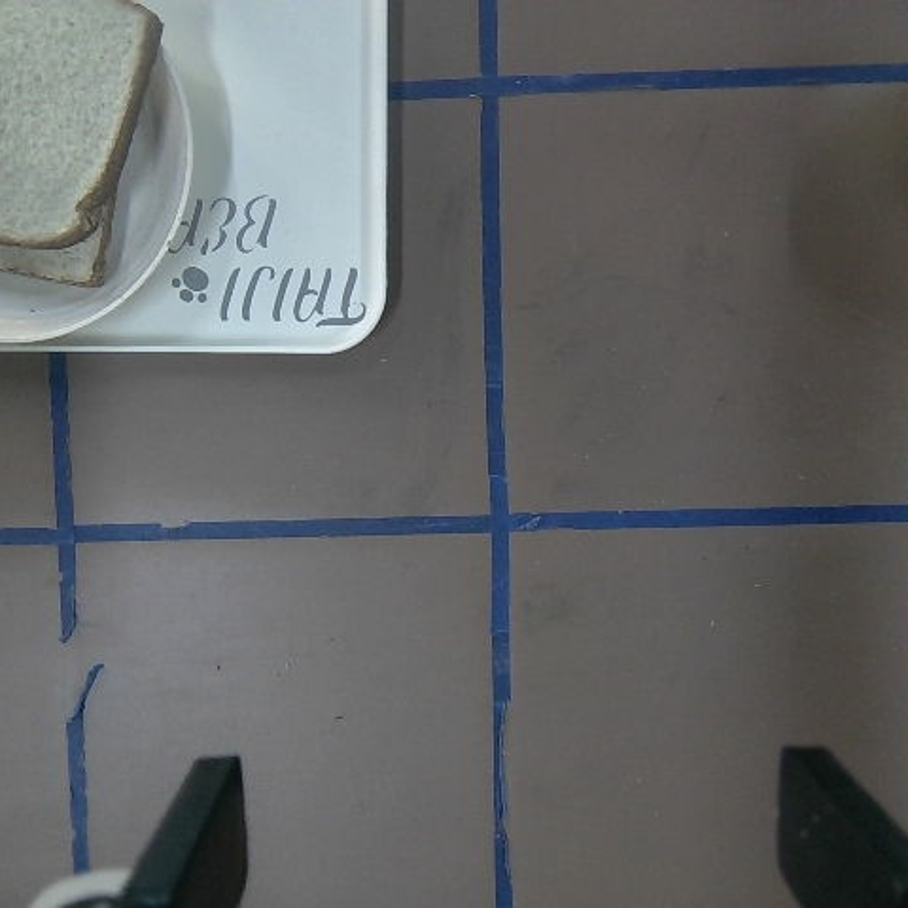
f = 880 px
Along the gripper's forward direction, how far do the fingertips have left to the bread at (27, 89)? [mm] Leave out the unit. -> 303
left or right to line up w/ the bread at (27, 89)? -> left
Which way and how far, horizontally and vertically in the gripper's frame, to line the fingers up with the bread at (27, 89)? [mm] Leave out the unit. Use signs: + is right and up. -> -220, 208
